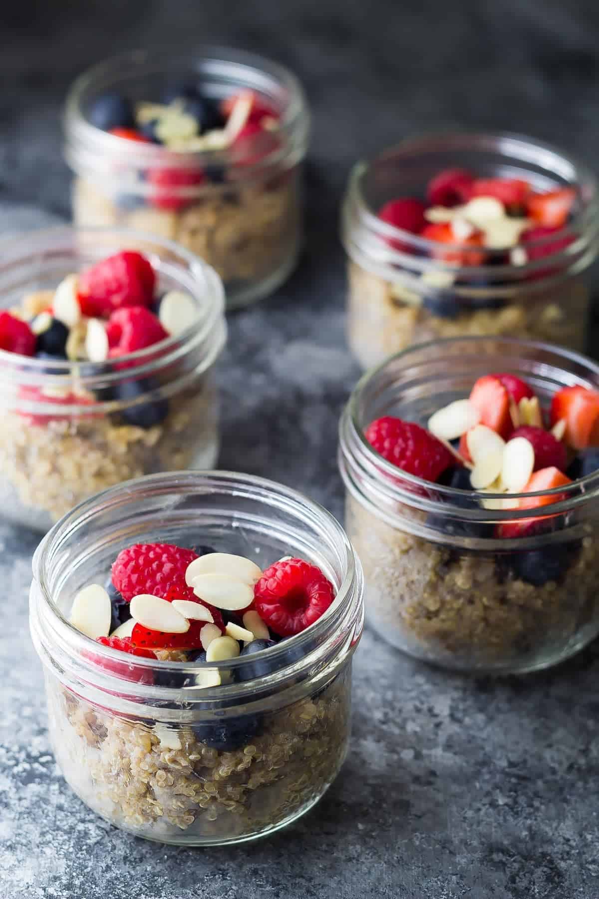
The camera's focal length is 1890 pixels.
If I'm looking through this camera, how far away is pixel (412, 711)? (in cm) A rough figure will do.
That's 58 centimetres.
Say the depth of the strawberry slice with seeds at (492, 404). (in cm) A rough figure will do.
59 centimetres from the camera.
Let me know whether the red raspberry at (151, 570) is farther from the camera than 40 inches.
no
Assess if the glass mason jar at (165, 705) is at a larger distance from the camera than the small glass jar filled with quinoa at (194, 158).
no
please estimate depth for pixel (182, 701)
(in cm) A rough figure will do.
The depth is 50 centimetres.
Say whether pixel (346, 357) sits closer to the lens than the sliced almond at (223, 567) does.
no
